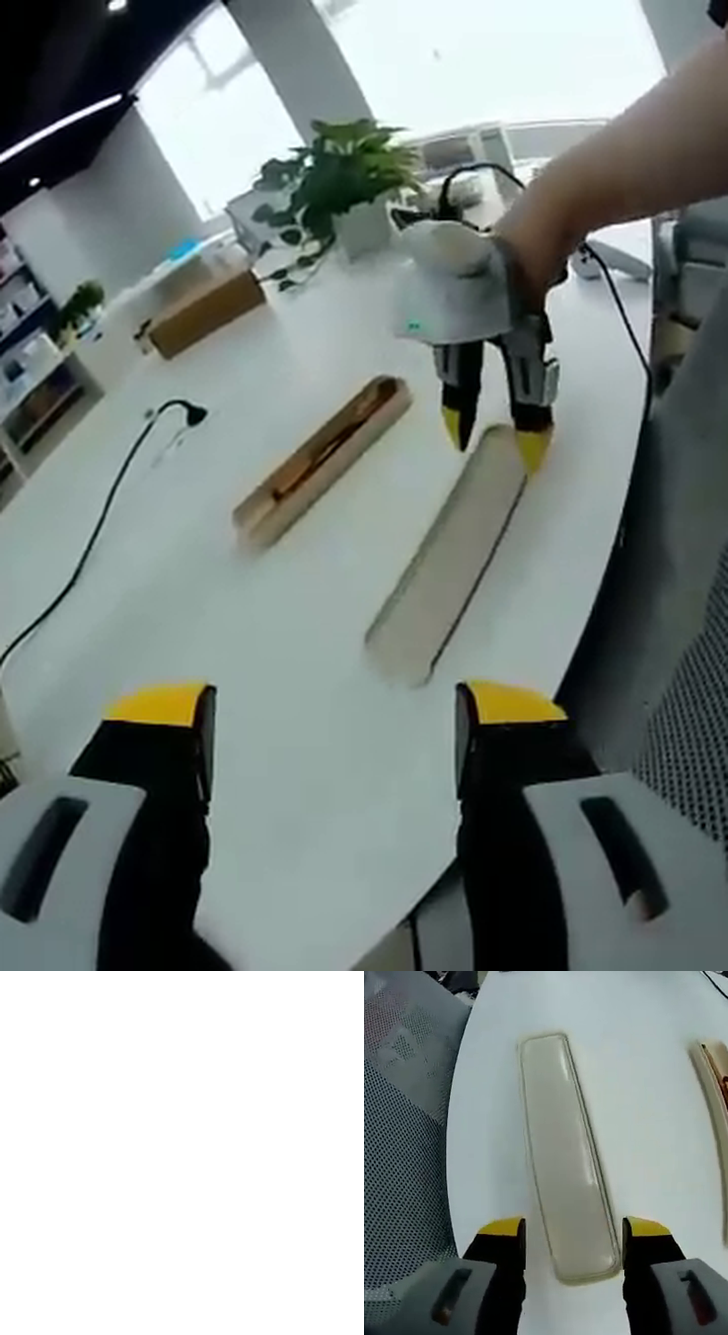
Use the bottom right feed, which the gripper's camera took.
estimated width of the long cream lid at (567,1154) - 5.3cm
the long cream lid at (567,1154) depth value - 15.1cm
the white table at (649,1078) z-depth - 16.9cm
